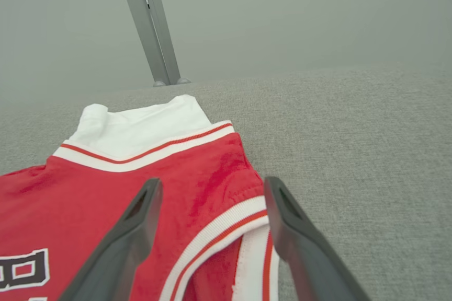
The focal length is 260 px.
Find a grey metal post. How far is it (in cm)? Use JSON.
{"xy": [149, 30], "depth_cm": 57.8}
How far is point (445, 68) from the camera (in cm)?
26.0
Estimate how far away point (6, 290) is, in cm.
15.3
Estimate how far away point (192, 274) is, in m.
0.13
